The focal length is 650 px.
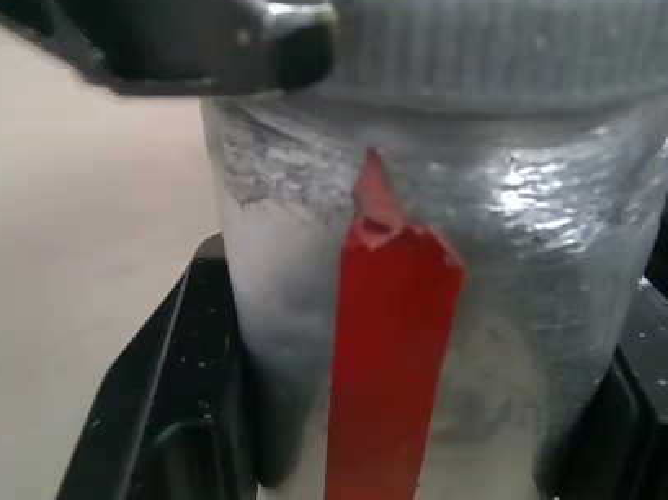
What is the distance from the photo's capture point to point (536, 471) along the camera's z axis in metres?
0.068

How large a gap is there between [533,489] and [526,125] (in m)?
0.041

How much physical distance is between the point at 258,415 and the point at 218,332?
0.011 metres

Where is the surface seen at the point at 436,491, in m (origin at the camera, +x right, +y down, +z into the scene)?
(0.010, 0.024, 0.065)

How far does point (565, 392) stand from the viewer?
0.203ft

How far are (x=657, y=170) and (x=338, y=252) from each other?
0.096 feet

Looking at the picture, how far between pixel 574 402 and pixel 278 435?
0.030 metres

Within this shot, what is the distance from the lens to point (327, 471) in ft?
0.210

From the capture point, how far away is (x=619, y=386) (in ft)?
0.205

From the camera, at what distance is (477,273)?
0.053 meters

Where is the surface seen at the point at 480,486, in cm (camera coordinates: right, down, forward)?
(1.5, 2.4, 6.6)

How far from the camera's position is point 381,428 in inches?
2.37

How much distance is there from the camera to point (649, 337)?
6.7 centimetres

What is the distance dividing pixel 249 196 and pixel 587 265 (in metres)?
0.030

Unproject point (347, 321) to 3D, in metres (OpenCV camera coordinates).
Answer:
(0.001, 0.006, 0.055)

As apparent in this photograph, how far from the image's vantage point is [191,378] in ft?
0.203

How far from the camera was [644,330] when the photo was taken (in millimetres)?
68

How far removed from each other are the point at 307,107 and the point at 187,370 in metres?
0.028
